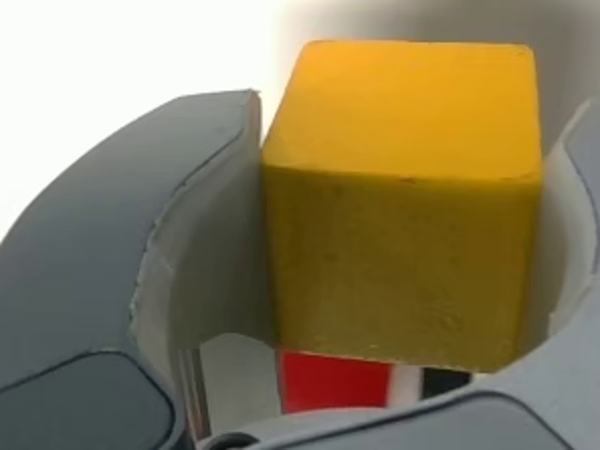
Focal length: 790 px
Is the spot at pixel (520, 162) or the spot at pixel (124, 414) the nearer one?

spot at pixel (124, 414)

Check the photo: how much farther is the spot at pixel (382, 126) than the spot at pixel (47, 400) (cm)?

4.4

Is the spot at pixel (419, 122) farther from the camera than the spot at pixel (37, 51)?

no

